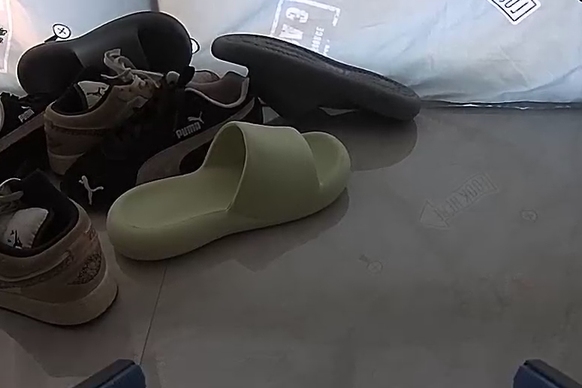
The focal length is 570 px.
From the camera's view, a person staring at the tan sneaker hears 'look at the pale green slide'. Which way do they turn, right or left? right
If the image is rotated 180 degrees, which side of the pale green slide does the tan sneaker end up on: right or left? right
